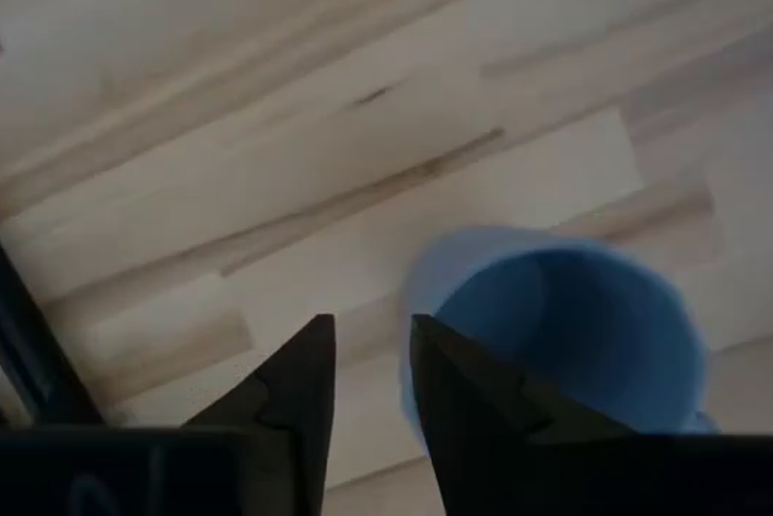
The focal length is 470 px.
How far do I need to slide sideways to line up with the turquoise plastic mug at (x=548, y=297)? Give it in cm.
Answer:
right 10 centimeters
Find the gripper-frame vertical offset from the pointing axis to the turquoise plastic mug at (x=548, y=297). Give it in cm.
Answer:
down 4 centimeters
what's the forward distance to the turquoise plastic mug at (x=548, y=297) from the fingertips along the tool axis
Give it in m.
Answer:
0.11 meters
